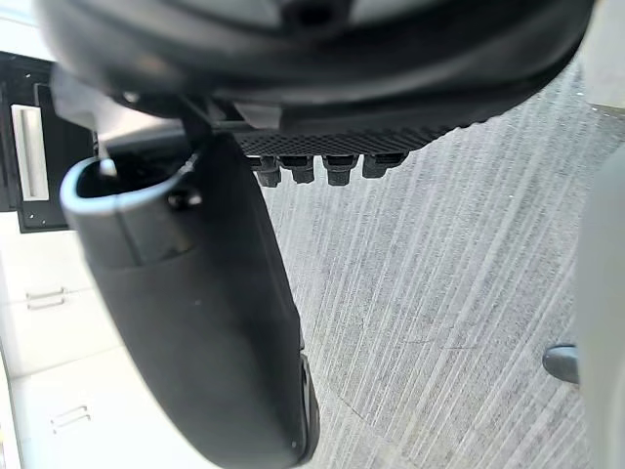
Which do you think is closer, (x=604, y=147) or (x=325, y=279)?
(x=604, y=147)

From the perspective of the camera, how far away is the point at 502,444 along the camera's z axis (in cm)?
61.1

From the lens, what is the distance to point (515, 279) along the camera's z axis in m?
0.566

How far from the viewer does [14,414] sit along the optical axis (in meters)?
1.170

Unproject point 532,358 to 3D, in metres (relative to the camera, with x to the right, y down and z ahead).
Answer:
(0.407, 0.230, 0.559)

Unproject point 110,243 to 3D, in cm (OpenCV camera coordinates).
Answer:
(-3.2, 0.1, 4.6)

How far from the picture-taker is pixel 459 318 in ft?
2.114

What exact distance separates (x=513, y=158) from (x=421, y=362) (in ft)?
1.613

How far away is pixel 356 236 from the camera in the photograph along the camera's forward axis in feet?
2.628

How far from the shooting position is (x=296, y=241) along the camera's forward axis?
954 millimetres

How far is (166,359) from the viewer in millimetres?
54

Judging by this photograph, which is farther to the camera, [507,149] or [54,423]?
[54,423]

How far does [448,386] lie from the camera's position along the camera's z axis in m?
0.677

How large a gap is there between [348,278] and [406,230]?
0.228m

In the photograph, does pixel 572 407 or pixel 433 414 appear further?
pixel 433 414

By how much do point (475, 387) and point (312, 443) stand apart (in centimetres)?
71.4

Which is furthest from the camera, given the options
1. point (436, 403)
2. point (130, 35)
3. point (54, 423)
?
point (54, 423)

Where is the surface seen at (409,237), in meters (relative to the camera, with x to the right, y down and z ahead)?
(0.217, 0.002, 0.702)

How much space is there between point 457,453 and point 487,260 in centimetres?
46.3

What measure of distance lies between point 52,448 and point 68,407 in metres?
0.186

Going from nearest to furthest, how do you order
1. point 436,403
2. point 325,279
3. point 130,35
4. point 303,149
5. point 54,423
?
point 130,35
point 303,149
point 436,403
point 325,279
point 54,423

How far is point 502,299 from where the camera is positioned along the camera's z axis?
0.584 m
